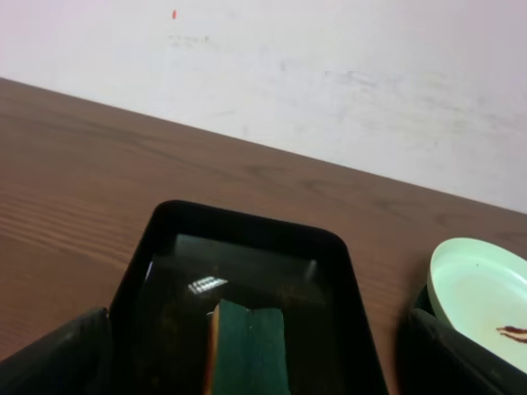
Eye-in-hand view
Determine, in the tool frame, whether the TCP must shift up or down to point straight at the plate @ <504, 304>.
down
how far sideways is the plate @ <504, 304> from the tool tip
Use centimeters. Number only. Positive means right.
25.2
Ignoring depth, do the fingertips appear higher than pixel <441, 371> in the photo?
yes
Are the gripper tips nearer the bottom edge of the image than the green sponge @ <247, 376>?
no
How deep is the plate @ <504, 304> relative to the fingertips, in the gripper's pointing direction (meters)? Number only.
0.210
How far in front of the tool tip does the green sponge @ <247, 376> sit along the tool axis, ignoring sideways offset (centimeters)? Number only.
8.5
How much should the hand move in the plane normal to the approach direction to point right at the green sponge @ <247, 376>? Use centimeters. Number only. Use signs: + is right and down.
[-0.5, 12.9]
